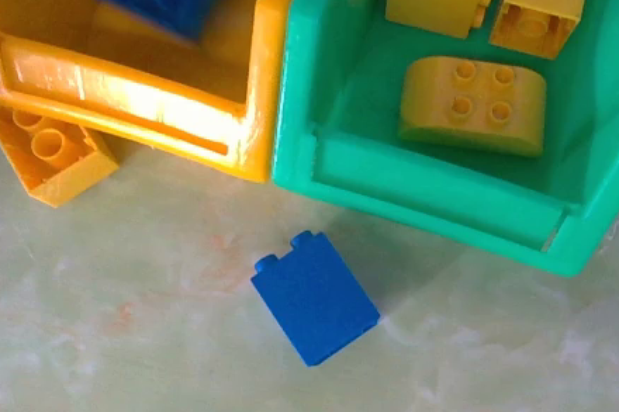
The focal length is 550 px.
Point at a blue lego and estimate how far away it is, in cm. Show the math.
Pixel: (313, 300)
Edge pixels: (285, 254), (347, 345)
Apparent size = sqrt((347 - 285)^2 + (345 - 254)^2) = 110 px
Physical size: about 4.0 cm
Distance = focal length * physical size / apparent size = 550 * 4.0 / 110 = 20.0 cm
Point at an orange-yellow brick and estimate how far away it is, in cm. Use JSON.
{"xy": [48, 151], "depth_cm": 21.9}
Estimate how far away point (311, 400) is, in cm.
22.0
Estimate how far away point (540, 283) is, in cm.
23.1
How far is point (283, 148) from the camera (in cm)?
19.4
